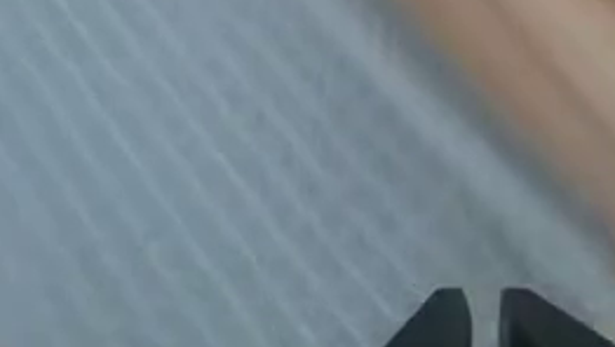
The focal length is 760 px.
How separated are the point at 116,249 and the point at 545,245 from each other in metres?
0.079

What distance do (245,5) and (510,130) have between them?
0.062m

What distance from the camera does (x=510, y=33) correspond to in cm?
15.4

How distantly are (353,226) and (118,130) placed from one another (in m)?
0.051

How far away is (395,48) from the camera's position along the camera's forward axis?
0.156m

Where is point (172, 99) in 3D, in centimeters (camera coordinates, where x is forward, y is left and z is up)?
(15.8, 2.6, 1.5)

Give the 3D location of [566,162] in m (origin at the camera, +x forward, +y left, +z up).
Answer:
(0.142, -0.050, 0.002)

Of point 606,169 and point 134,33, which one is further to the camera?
point 134,33

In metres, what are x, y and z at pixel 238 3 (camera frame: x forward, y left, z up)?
(0.165, 0.014, 0.036)

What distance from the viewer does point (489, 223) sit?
0.139 m

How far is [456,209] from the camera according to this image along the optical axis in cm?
14.1

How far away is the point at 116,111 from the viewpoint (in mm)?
158

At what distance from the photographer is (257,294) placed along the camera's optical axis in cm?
14.0

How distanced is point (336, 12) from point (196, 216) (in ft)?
0.170

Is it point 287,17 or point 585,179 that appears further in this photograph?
point 287,17

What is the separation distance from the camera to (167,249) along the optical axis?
0.145 m

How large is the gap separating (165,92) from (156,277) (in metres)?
0.038

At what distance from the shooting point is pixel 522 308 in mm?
94

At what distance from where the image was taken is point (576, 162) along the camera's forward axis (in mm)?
142

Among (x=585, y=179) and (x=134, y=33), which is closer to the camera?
(x=585, y=179)

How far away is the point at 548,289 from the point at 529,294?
0.037 meters
